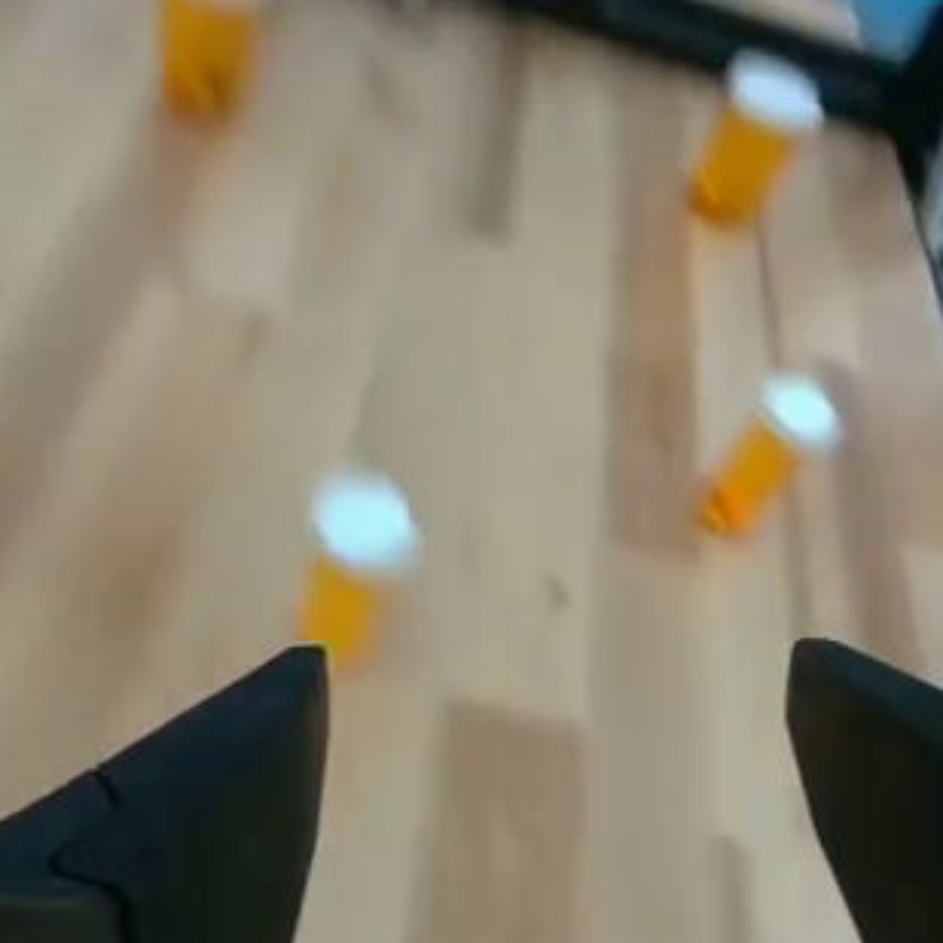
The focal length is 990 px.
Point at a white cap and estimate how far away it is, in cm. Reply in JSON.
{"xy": [367, 532], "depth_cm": 25.8}
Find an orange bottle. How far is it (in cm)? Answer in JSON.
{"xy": [794, 431], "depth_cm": 32.8}
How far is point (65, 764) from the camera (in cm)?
26.4
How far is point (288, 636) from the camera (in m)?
0.303
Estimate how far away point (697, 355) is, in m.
0.436
